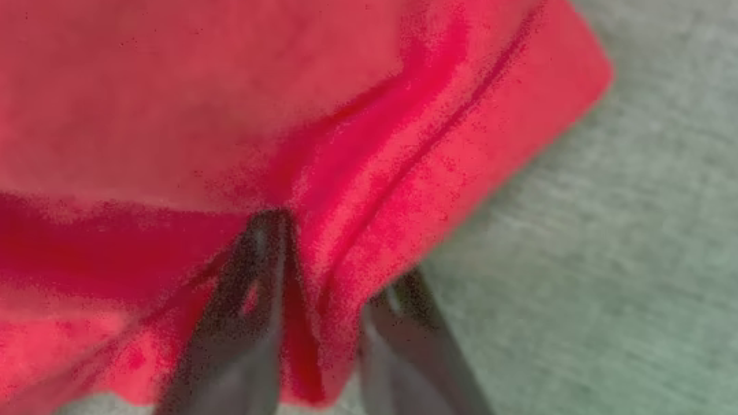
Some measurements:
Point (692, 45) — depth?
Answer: 8.5 cm
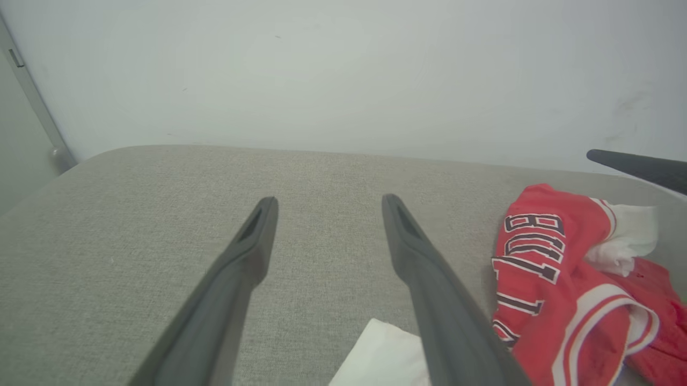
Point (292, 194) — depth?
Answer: 34.0 cm
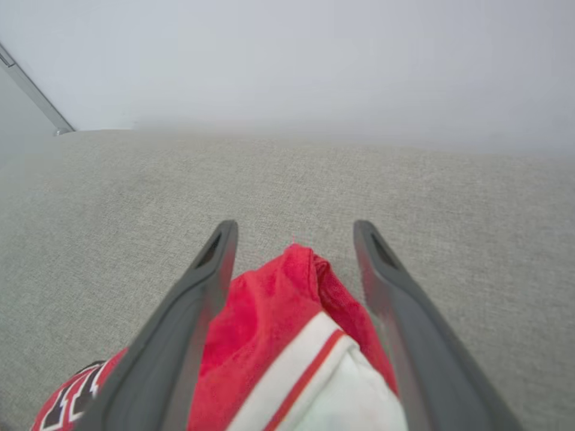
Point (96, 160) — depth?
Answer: 41.1 cm
